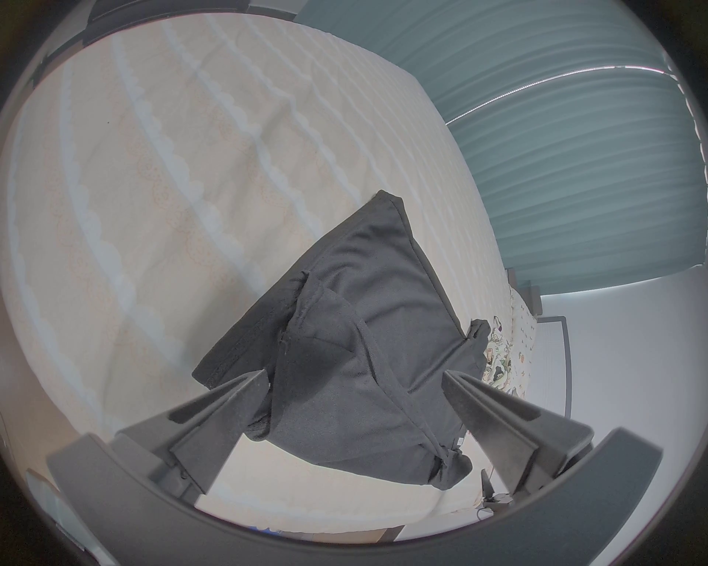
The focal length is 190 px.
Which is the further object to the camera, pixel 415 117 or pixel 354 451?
pixel 415 117

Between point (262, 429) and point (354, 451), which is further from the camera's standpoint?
point (354, 451)

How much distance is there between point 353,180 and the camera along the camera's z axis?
0.747ft

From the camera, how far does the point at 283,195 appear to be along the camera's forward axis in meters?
0.16

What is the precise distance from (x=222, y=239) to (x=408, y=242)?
0.753 feet

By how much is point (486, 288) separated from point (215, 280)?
79.6 centimetres

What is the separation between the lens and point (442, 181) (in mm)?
473

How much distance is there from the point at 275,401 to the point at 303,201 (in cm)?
17.7

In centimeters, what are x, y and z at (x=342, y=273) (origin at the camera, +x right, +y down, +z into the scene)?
(-1.0, -1.0, 18.7)

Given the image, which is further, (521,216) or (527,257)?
(527,257)

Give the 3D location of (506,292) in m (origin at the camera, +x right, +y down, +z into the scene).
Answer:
(0.996, 0.060, 1.042)

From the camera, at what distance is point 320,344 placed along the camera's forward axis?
0.16 metres

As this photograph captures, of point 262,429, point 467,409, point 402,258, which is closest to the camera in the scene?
point 467,409

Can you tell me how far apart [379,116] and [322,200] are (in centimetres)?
29.5

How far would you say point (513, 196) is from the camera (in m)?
1.10

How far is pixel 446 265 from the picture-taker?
1.247 ft

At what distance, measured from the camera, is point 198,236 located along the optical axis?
0.11 metres

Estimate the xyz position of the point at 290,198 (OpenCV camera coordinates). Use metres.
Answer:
(-0.059, -0.081, 0.167)

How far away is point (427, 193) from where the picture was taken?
0.38 metres

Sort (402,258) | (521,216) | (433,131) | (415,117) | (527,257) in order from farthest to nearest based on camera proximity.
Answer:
(527,257), (521,216), (433,131), (415,117), (402,258)

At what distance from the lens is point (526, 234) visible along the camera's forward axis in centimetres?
121.3

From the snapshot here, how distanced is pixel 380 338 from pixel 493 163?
1.58 metres

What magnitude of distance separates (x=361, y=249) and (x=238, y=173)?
14.0 centimetres
